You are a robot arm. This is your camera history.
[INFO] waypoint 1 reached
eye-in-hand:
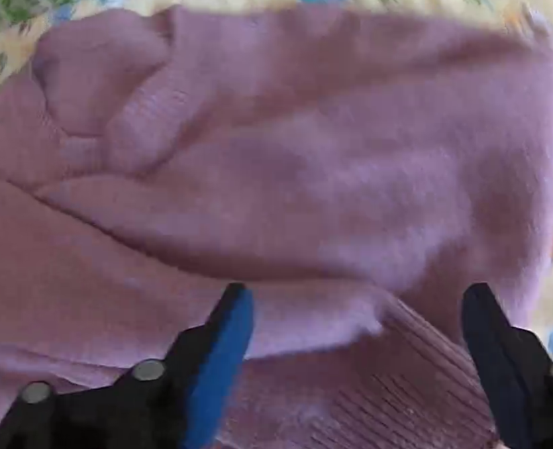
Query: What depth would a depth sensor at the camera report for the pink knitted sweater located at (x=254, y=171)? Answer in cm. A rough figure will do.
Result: 17
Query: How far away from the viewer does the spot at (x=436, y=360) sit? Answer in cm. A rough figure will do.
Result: 13
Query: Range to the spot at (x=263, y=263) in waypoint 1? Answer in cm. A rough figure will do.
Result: 16
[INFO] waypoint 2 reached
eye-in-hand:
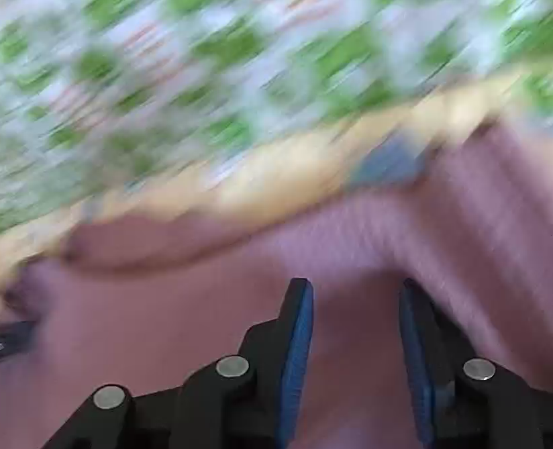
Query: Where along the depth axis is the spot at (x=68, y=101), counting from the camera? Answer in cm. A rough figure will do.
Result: 23
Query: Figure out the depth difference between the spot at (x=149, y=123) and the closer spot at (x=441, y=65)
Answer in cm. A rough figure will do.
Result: 9
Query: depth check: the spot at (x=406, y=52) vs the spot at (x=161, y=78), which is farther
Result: spot at (x=161, y=78)
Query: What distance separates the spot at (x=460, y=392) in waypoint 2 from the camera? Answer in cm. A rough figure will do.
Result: 7
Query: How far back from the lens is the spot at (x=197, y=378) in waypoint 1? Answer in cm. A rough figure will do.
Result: 8
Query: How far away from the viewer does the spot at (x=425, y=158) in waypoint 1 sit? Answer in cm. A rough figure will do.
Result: 15
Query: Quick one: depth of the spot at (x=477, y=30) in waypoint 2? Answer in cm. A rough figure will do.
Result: 13
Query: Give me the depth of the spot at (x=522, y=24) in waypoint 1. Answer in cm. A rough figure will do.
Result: 16
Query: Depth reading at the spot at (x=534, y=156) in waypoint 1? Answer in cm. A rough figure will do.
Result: 13
